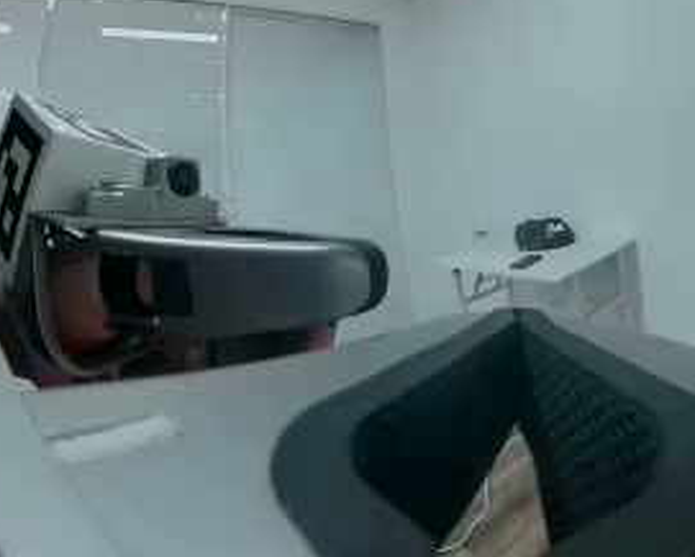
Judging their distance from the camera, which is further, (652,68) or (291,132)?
(291,132)

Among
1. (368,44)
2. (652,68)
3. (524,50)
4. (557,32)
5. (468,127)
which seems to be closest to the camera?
(652,68)

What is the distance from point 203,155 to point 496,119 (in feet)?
6.538

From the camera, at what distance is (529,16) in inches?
67.16

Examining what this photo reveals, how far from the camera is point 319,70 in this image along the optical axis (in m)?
2.796

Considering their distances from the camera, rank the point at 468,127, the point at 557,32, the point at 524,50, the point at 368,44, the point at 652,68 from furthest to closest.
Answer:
the point at 368,44
the point at 468,127
the point at 524,50
the point at 557,32
the point at 652,68

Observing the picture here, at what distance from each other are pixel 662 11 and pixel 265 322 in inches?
75.21

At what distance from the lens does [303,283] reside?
0.138 metres

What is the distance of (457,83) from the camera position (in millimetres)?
2480

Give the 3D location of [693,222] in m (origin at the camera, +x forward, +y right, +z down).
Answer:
(1.227, 1.438, -0.122)

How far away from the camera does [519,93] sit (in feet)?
6.426

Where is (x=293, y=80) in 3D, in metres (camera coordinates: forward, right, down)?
(2.762, -0.481, -1.390)

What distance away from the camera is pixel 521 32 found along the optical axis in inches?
70.81

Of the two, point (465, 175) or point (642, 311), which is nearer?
point (642, 311)

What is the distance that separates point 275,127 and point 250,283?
114.87 inches

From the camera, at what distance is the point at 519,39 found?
1.831m

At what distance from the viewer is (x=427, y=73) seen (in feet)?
9.261

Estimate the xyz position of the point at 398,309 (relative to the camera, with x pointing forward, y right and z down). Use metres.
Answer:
(3.419, 0.413, 0.260)

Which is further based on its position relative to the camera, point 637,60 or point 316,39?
point 316,39

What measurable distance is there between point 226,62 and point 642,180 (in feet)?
9.097

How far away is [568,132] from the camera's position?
1712mm

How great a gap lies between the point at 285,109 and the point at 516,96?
5.537 ft

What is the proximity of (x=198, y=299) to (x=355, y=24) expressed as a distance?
3286 mm
